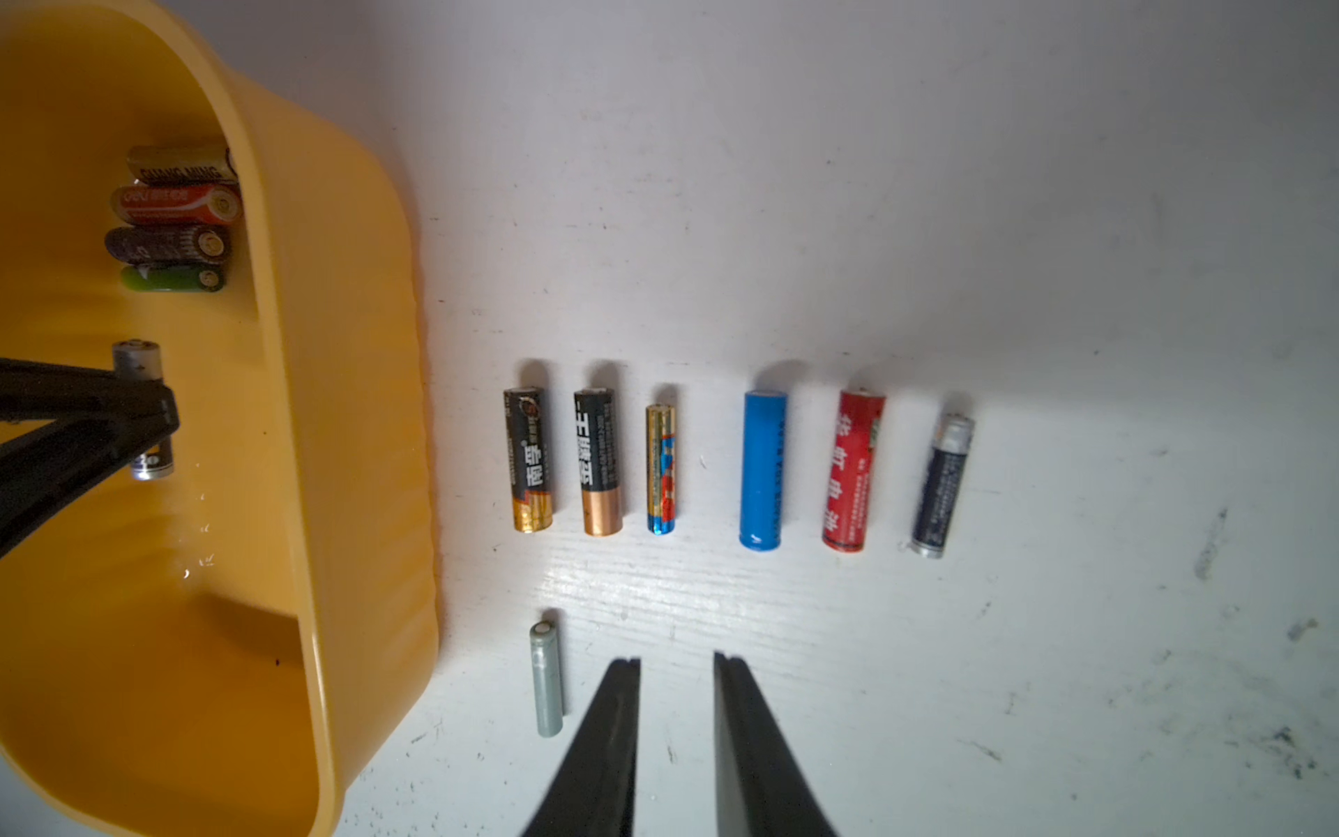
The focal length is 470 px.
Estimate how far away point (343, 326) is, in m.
0.136
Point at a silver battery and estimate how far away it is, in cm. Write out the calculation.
Position in the image: (546, 677)
Endpoints: (543, 620), (551, 737)
Size in pixels = sqrt((551 - 543)^2 + (737 - 620)^2) = 117 px
Physical size ≈ 4.5 cm
Distance from the camera = focal length * physical size / size in pixels = 470 * 4.5 / 117 = 18.1 cm
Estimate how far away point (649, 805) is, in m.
0.195
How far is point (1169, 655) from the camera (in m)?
0.145
